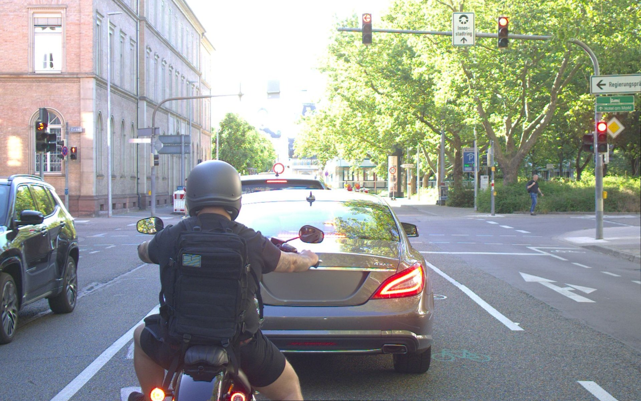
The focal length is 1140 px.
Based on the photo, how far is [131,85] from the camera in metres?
55.1

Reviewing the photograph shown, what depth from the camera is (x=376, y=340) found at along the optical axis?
310 inches

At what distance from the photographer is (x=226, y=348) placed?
15.9 feet

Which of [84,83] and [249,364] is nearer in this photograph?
[249,364]

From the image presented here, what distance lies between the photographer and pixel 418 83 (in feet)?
232

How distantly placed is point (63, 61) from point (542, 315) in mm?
38481

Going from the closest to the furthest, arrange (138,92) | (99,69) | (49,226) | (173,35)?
(49,226), (99,69), (138,92), (173,35)

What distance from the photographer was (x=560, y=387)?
339 inches

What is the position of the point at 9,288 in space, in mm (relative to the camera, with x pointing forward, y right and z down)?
(10839, -2929, 870)

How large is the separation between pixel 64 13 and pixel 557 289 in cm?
3599

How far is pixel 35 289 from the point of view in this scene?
11585mm

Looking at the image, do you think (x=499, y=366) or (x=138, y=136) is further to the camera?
(x=138, y=136)

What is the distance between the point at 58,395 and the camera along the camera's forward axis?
8334 mm

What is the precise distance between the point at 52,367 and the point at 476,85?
48918mm

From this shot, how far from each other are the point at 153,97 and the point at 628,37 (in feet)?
81.6

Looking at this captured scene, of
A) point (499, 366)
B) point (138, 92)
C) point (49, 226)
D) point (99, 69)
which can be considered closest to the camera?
point (499, 366)

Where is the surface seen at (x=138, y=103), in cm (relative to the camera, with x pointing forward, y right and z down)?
(5750, -903, -463)

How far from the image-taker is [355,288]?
7.99 m

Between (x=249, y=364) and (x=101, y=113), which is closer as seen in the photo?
(x=249, y=364)

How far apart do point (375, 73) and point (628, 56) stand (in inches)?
1152

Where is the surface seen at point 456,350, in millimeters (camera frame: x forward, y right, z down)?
(10444, 1262, 1393)

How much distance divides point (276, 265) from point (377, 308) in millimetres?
2973

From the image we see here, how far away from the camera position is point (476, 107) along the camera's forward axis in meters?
58.7
